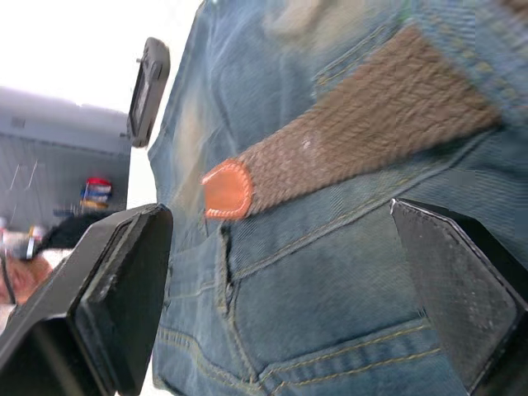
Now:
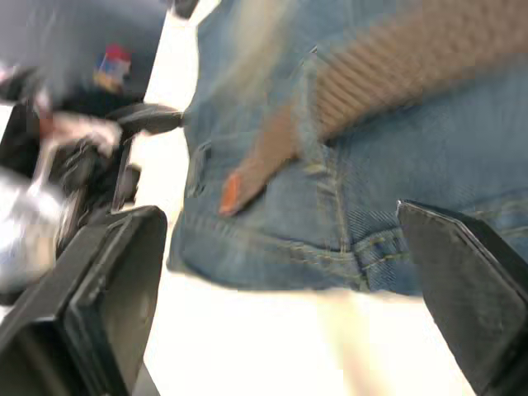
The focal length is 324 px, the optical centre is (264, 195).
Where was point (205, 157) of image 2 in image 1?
hidden
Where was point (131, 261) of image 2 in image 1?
on the gripper
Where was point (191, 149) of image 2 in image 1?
hidden
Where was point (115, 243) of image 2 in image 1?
on the gripper
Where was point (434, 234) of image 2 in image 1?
on the gripper
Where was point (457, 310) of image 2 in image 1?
on the gripper
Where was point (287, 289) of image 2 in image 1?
out of view
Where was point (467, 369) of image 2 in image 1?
on the gripper
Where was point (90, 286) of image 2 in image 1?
on the gripper
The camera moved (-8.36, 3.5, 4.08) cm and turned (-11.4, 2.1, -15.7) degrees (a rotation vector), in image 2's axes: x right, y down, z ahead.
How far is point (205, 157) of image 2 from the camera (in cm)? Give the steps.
Same point in image 1: hidden, so can't triangulate
Depth ~ 33.7 cm
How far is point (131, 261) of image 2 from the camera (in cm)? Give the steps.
Same point in image 1: it moves with the camera, so can't triangulate
Depth ~ 6.9 cm
